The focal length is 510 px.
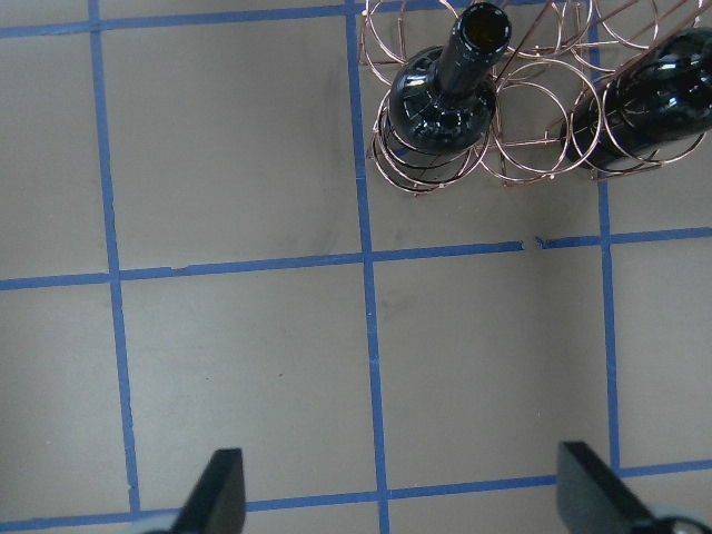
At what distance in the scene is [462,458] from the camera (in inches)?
20.47

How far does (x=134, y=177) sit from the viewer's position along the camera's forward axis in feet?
1.624

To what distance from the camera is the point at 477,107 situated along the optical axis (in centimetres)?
32.7

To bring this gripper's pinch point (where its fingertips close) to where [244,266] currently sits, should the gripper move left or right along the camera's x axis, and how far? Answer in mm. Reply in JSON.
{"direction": "left", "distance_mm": 127}

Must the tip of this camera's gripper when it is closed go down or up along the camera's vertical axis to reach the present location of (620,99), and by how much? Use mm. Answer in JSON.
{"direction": "up", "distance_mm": 183}

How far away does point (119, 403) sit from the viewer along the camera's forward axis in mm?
505

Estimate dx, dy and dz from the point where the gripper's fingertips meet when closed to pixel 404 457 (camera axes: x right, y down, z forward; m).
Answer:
(0.031, 0.135, 0.358)

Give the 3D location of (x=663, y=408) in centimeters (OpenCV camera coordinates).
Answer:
(30.9, 14.9, 52.5)

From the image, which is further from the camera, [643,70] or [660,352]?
[660,352]

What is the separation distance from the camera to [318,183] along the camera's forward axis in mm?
502

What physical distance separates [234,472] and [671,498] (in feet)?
1.849

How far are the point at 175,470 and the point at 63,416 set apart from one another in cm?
12.1

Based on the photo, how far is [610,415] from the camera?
0.524m

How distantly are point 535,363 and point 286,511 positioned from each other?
292mm

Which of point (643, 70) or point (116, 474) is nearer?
point (643, 70)

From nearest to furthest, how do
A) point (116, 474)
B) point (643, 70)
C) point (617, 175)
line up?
point (643, 70), point (617, 175), point (116, 474)

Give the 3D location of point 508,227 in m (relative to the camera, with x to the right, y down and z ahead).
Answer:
(0.145, -0.036, 0.511)

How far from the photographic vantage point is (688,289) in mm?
521

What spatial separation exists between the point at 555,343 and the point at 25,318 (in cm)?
52.4

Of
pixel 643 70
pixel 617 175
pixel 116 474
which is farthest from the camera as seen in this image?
pixel 116 474

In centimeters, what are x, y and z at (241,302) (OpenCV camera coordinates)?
(-11.8, 3.8, 50.5)

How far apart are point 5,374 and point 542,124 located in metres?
0.581

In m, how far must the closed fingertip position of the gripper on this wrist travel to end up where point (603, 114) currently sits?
0.345

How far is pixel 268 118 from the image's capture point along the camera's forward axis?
1.631 feet

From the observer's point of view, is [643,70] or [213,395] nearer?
[643,70]

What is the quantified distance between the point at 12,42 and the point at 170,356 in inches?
13.19

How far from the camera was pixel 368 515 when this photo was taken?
0.519 meters
